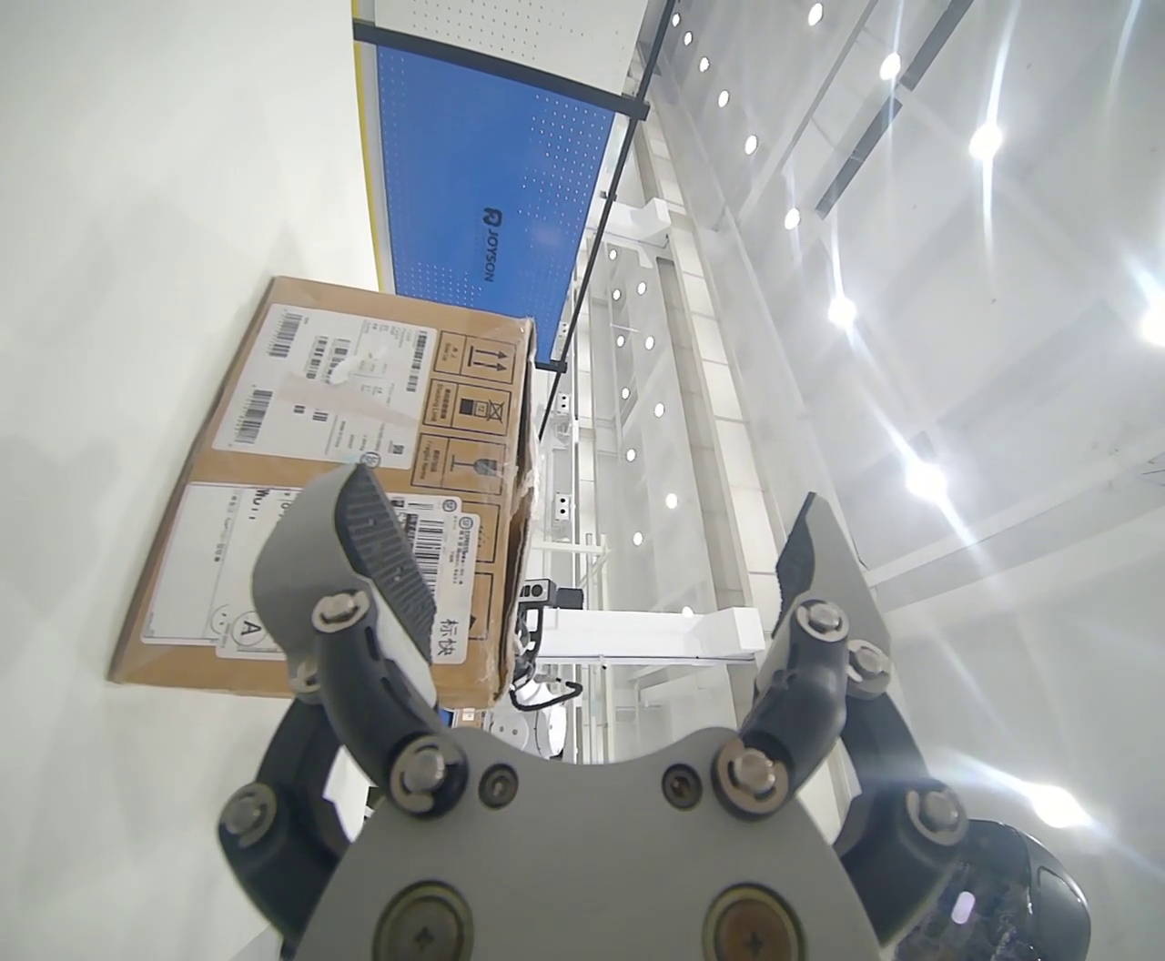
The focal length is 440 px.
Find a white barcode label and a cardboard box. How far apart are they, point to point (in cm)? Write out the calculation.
White barcode label: at (257, 409), depth: about 22.6 cm
Cardboard box: at (338, 375), depth: about 24.2 cm
Offset in the image plane: about 4.2 cm
Depth offset = 24.2 - 22.6 = 1.6 cm
Total distance = sqrt(offset in the image plane^2 + depth offset^2) = sqrt(4.2^2 + 1.6^2) = 4.5 cm
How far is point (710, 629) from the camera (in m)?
5.70
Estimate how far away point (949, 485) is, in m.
4.25
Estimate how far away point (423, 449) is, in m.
0.24
